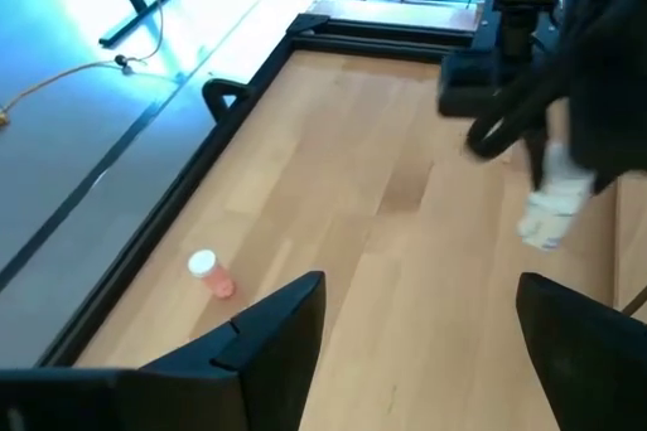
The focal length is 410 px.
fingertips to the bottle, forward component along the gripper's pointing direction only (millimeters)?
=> 190
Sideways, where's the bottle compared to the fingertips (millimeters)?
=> right by 117
